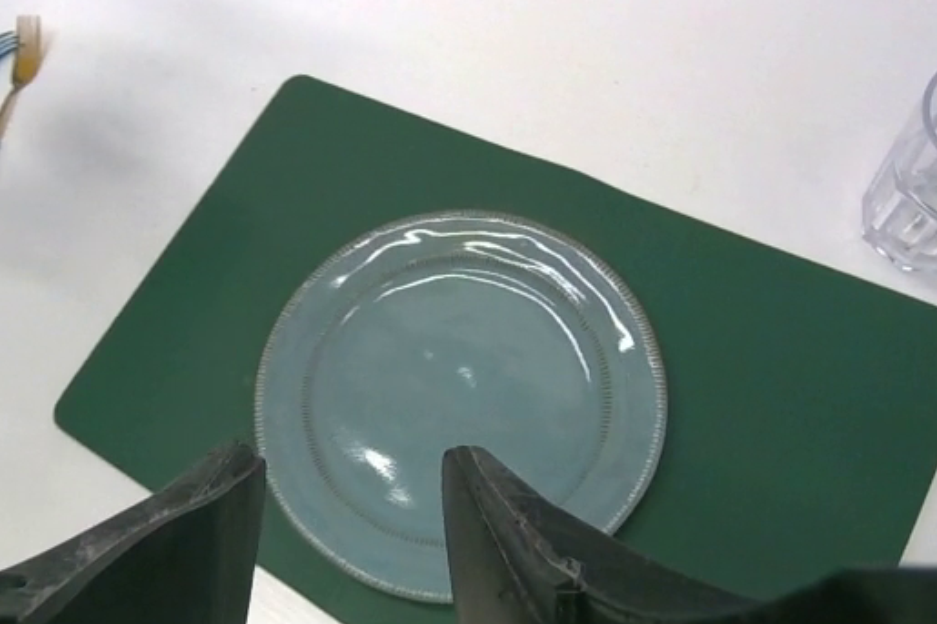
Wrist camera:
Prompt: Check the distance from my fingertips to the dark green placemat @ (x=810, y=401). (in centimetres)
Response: 31.8 cm

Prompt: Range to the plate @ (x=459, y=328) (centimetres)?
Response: 41.2 cm

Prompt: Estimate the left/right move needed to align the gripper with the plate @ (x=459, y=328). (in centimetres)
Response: Right by 5.7 cm

